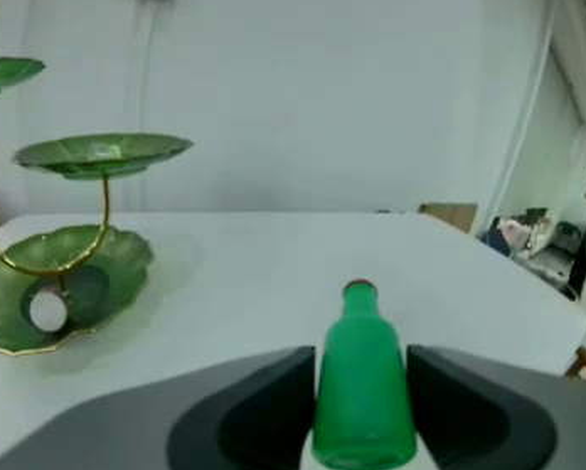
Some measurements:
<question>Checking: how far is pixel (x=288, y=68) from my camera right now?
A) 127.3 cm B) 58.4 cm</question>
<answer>B</answer>
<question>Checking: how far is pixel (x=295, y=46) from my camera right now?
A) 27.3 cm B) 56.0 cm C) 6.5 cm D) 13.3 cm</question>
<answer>B</answer>
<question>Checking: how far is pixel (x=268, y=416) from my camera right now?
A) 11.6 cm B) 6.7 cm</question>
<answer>B</answer>
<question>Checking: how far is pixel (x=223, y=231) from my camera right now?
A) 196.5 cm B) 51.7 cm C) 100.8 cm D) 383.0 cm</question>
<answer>B</answer>
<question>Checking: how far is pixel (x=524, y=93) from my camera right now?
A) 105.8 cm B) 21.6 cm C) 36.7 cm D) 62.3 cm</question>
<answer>A</answer>
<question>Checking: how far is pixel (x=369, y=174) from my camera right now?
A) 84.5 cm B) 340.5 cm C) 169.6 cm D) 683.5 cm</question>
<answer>A</answer>
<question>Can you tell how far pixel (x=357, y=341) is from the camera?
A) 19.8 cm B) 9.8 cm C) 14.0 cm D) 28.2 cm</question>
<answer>B</answer>
